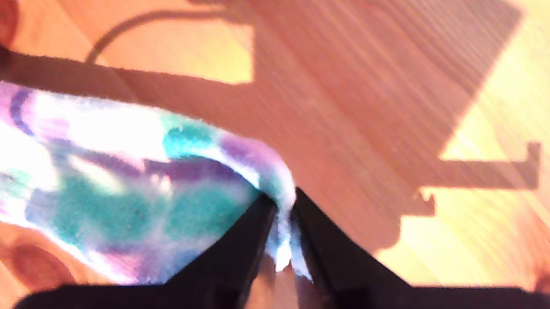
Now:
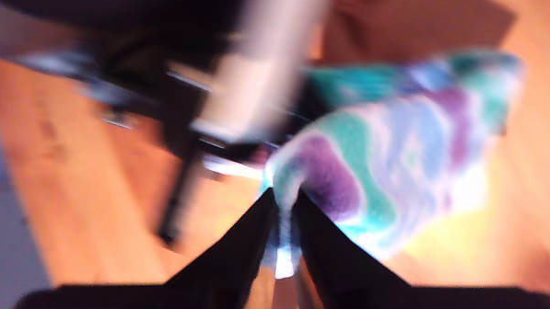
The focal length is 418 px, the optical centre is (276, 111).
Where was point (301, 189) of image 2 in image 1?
moved
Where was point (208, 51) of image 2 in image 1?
moved
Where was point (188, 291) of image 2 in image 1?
on the gripper
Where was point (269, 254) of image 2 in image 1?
moved
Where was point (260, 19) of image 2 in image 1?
out of view
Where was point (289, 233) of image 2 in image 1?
moved
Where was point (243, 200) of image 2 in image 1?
out of view
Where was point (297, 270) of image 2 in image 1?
moved
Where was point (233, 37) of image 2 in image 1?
out of view
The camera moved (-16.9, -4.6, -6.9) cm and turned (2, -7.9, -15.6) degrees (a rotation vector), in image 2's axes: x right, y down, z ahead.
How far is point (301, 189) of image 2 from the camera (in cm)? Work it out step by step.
Match in image 1: it moved, so can't triangulate
Depth by eye ≈ 12.1 cm
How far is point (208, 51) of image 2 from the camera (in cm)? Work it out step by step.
Match in image 1: it moved, so can't triangulate
Depth by eye ≈ 12.7 cm
